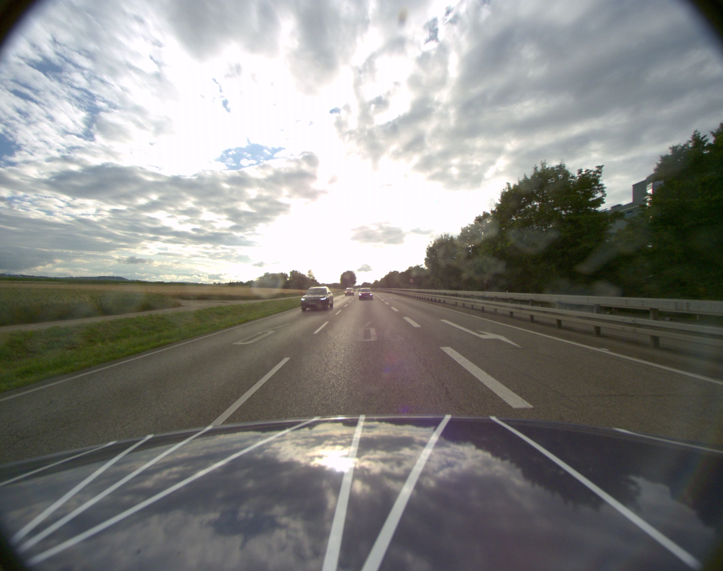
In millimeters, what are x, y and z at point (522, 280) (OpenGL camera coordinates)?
(19055, 923, -30416)

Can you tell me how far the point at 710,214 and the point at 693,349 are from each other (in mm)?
15061

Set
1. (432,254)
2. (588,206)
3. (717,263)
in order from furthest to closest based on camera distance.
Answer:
(432,254)
(588,206)
(717,263)

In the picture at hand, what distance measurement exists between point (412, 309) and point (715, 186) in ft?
52.1

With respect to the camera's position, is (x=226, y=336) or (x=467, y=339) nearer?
(x=467, y=339)

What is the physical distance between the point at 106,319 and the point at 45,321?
6.53ft

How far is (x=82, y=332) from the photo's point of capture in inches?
364

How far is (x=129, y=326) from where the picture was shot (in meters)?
10.8

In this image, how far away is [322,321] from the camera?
1267cm

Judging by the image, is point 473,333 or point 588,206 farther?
point 588,206

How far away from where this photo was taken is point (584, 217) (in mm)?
20402

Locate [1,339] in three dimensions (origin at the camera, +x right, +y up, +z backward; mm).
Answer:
(-10447, -1482, -7336)

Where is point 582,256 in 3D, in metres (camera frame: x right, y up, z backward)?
(17.77, 2.57, -20.58)

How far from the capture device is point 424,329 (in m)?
9.65

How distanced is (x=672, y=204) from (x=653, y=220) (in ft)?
3.45

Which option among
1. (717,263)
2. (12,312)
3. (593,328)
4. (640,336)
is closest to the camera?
(640,336)

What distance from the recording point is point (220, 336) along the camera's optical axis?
9.17 m

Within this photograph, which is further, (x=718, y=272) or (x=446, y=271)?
(x=446, y=271)

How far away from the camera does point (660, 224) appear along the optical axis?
14.1 m

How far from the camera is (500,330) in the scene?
913 cm

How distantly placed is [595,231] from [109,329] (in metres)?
31.1

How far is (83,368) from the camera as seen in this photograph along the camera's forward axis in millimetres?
5801

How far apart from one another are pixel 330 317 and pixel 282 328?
383cm
